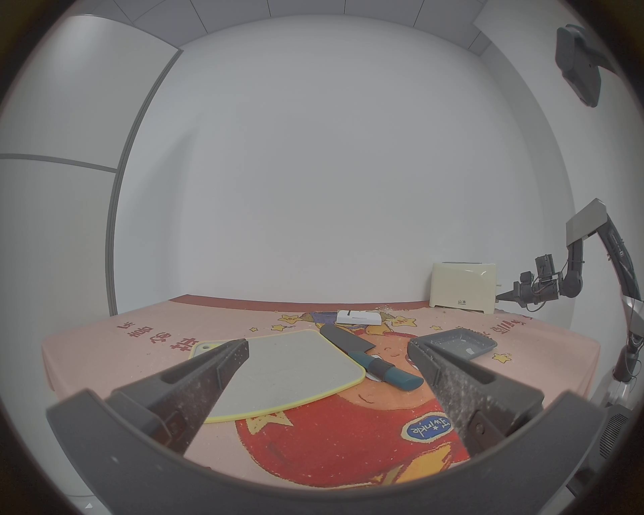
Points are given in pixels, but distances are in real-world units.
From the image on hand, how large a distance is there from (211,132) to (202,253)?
581 mm

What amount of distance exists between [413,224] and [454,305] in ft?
1.109

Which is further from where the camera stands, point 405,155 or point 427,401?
point 405,155

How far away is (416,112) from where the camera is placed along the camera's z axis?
0.636 metres

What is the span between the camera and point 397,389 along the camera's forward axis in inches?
7.39

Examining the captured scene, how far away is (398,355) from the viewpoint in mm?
274

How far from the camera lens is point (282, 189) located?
0.635 meters

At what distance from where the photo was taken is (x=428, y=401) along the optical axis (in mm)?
156

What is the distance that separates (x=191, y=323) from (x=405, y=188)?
846 mm

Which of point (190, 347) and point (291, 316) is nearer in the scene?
point (190, 347)

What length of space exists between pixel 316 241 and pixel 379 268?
10.01 inches

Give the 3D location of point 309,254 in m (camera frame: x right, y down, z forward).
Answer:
(-0.054, -0.013, 0.633)

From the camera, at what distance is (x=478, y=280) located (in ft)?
1.448

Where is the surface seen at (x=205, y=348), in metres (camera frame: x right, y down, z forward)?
(-0.223, 0.171, 0.266)

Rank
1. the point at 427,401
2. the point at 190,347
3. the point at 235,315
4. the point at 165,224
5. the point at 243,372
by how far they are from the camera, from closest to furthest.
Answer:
the point at 427,401
the point at 243,372
the point at 190,347
the point at 235,315
the point at 165,224

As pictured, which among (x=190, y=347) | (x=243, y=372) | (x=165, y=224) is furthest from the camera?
(x=165, y=224)

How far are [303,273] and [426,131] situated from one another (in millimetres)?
859

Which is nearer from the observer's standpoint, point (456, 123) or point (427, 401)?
point (427, 401)

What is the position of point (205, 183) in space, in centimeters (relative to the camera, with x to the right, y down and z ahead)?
(-50.8, -31.8, 62.9)

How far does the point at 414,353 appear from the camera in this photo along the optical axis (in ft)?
0.295

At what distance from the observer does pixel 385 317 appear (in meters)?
0.486

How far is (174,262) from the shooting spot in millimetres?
618

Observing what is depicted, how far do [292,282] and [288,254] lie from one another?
103 millimetres
